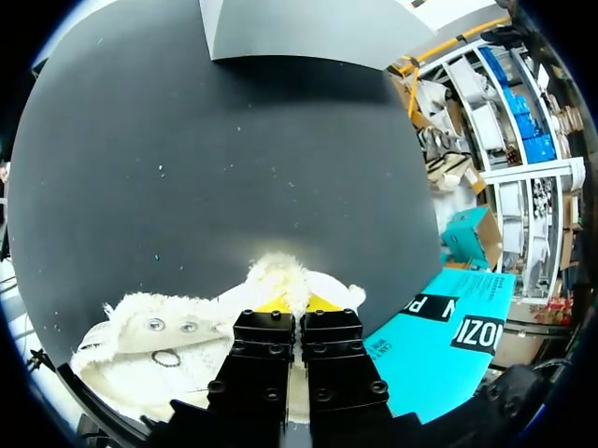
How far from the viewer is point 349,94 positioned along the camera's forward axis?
0.712 ft

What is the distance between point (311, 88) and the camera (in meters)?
0.19

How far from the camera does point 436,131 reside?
3.715 feet

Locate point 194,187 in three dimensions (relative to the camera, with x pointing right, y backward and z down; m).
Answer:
(-0.086, -0.144, -0.028)

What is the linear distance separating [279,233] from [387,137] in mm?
202

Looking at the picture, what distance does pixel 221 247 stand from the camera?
15.2cm

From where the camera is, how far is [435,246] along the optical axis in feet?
0.92

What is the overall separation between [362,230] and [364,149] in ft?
0.32

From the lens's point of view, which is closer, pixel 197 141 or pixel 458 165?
pixel 197 141

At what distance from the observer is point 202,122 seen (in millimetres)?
145

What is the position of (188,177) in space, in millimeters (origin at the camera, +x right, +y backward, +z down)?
(-92, -141, -36)

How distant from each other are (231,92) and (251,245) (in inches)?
5.91

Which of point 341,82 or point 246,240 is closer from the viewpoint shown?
point 246,240

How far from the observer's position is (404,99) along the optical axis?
1359 millimetres

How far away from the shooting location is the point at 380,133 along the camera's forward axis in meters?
0.23

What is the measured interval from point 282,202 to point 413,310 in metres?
0.23

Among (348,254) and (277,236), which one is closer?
(277,236)
